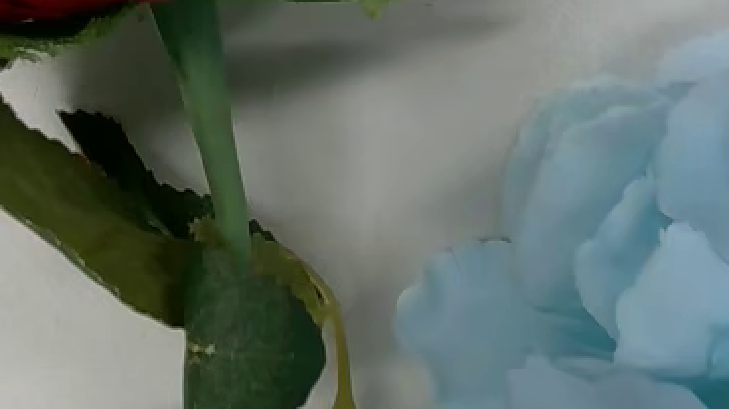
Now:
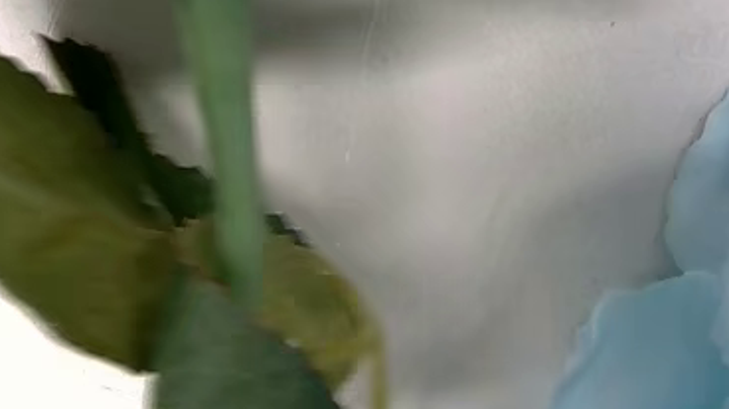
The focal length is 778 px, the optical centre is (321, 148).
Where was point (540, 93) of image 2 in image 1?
[403, 111]
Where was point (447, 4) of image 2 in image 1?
[333, 49]
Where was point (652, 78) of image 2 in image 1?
[482, 98]
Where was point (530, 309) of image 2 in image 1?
[407, 272]
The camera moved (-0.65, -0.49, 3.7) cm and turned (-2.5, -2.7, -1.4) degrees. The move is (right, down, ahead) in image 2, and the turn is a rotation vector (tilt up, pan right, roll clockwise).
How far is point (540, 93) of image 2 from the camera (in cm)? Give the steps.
In image 1: (403, 111)
Lens distortion: small
With the camera's turn undone = (403, 111) rotated by (2.5, 2.7, 1.4) degrees = (442, 79)
Shift in x = 442 − 540 = -98 px
Pixels from centre = 442 − 321 = 121 px
Depth = (focal length × move right − pixels from centre × move ahead) ÷ shift = (778 × (-0.65) − 121 × 3.7) ÷ (-98) = (-505.7 − 447.7) ÷ (-98) = -953.4 ÷ (-98) = 9.7 cm
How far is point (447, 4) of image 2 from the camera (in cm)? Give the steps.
In image 1: (333, 49)
Lens distortion: small
With the camera's turn undone = (333, 49) rotated by (2.5, 2.7, 1.4) degrees = (373, 15)
Shift in x = 373 − 447 = -74 px
Pixels from centre = 373 − 321 = 52 px
Depth = (focal length × move right − pixels from centre × move ahead) ÷ shift = (778 × (-0.65) − 52 × 3.7) ÷ (-74) = (-505.7 − 192.4) ÷ (-74) = -698.1 ÷ (-74) = 9.4 cm
